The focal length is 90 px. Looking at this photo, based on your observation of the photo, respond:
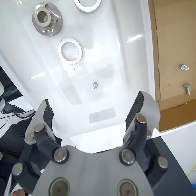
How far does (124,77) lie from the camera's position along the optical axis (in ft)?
0.74

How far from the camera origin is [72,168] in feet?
0.17

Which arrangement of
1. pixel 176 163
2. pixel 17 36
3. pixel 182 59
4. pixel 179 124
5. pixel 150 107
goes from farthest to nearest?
pixel 176 163 → pixel 179 124 → pixel 182 59 → pixel 17 36 → pixel 150 107

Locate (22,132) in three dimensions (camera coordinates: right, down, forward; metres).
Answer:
(-0.617, 0.283, 0.692)

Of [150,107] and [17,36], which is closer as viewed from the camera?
[150,107]

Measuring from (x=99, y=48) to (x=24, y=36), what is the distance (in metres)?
0.16

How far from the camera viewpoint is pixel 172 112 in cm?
26.5

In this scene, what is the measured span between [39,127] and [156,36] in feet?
0.61

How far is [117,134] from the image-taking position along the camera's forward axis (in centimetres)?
33.5

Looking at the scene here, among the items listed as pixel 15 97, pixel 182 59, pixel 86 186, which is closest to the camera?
pixel 86 186

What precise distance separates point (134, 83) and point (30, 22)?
0.27 metres

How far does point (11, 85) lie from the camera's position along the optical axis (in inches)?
21.53

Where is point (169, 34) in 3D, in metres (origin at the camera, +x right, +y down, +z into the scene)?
(0.155, -0.139, 0.179)

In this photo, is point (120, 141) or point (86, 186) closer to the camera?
point (86, 186)

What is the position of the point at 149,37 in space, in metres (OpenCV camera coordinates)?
(0.060, -0.071, 0.100)

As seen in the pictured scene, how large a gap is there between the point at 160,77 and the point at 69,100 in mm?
254

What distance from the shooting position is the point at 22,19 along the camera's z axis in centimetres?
15.0

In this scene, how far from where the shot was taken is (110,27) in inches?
6.61

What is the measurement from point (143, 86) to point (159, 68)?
0.06 m

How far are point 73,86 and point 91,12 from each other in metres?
0.16

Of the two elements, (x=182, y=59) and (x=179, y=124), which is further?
(x=179, y=124)

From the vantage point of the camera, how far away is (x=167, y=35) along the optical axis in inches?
7.09

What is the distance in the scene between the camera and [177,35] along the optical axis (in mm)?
180
